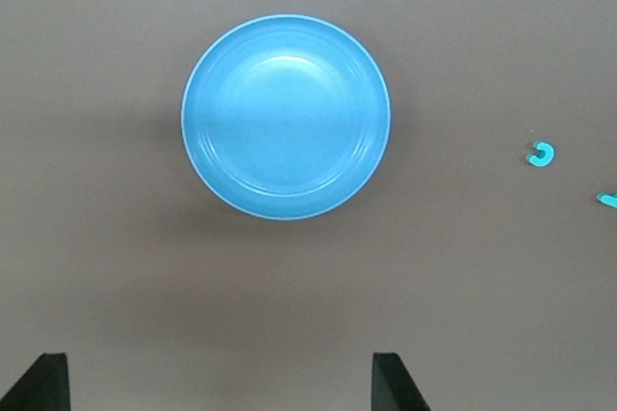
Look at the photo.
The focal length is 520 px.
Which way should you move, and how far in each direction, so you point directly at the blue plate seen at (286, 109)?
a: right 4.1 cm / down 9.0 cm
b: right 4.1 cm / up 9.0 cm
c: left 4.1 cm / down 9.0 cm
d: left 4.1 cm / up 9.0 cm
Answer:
b
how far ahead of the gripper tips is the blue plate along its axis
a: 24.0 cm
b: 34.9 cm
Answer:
b
